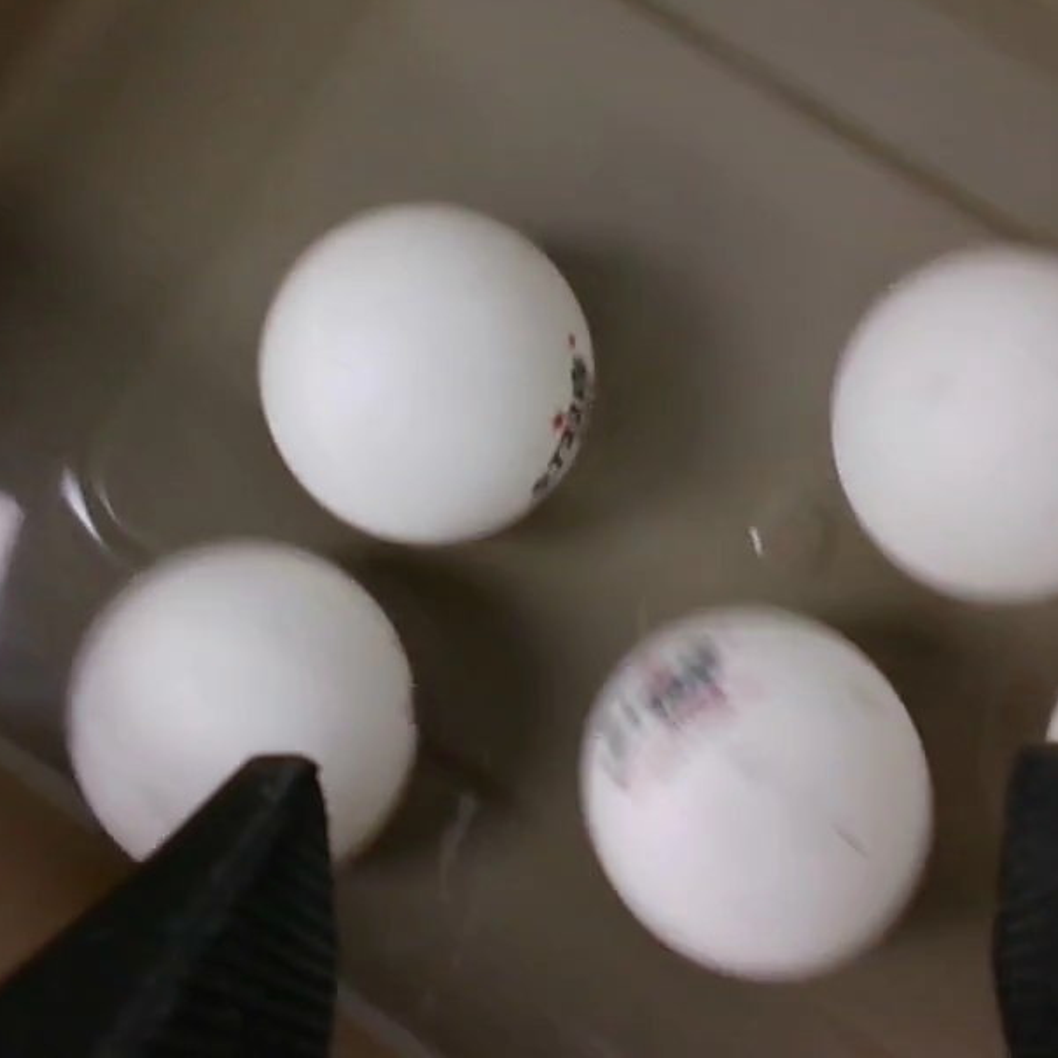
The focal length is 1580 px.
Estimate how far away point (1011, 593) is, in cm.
18.3
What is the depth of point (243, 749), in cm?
17.5
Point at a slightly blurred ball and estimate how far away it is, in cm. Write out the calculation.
Position in the image: (752, 789)
Opposite edges: (672, 625), (842, 966)
Span in pixels = √((842 − 672)² + (966 − 625)²) = 381 px
Physical span ≈ 4.1 cm
Depth = focal length × physical span ÷ span in pixels = 1580 × 4.1 ÷ 381 = 17.0 cm
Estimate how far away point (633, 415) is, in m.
0.22
